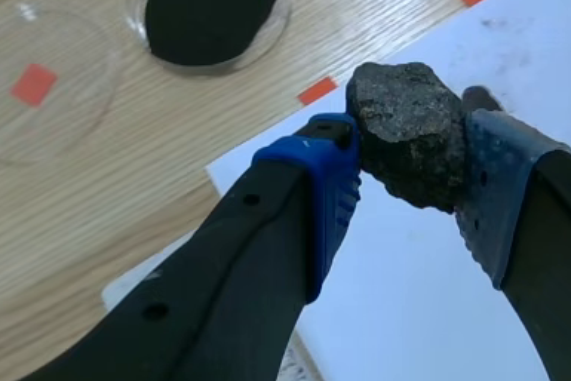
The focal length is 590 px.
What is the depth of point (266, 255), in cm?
9.9
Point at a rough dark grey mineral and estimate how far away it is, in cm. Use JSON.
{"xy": [407, 113], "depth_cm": 14.3}
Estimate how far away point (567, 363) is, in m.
0.106
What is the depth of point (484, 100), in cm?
28.1
